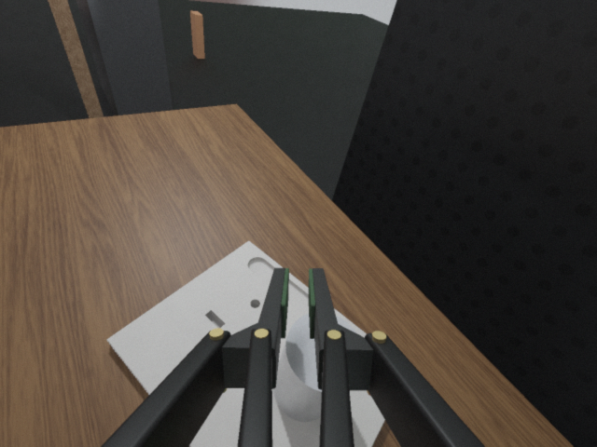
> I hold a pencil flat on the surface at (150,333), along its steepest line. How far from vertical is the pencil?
About 90°
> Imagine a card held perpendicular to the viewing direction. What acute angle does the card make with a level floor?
About 46°
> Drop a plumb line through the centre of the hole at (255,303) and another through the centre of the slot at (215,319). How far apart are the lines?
About 3 centimetres
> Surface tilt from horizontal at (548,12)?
About 90°
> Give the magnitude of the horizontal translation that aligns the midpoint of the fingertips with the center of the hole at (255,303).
About 4 centimetres
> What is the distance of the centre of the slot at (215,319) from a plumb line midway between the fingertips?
About 6 centimetres
